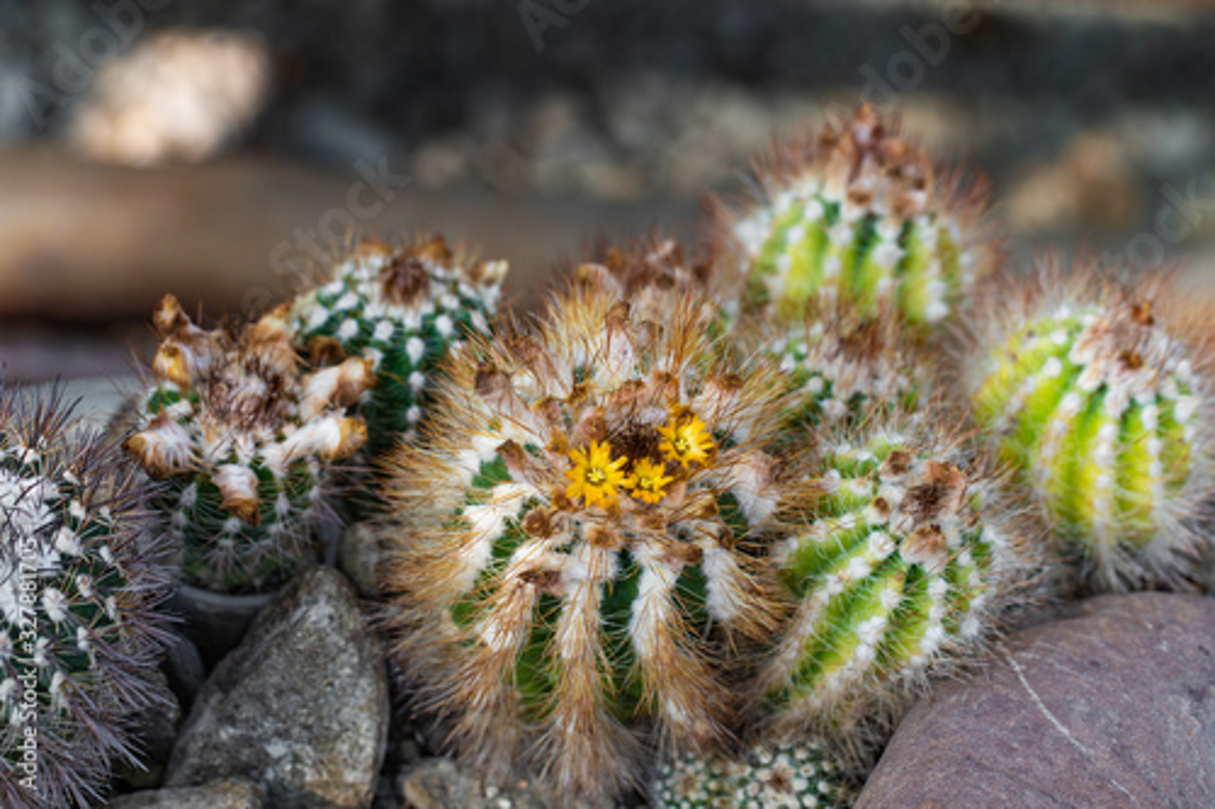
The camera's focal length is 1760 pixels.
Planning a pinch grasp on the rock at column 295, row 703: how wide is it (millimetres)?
About 42 millimeters
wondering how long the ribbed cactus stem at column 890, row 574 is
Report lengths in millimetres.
About 71 millimeters
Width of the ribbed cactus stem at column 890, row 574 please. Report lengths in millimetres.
About 45 millimeters
